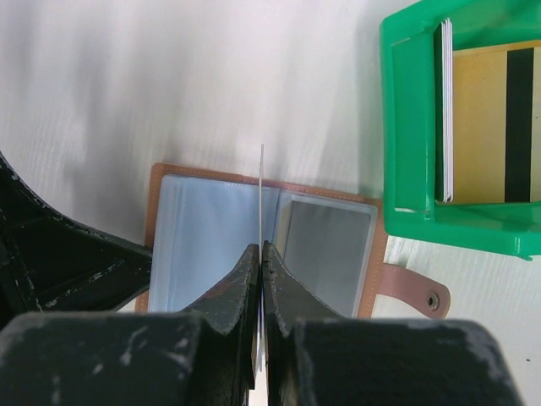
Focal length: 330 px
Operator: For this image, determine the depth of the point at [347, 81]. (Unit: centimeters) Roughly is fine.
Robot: Roughly 21 centimeters from the viewpoint.
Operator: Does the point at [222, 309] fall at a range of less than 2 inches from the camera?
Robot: no
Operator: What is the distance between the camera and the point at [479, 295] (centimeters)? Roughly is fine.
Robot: The camera is 22 centimeters from the point at [479, 295].
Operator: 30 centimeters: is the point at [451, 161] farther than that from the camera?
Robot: no
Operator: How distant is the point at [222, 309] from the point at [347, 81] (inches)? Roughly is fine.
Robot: Somewhere around 7 inches.
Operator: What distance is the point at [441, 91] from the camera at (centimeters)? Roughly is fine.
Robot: Looks like 17 centimeters.
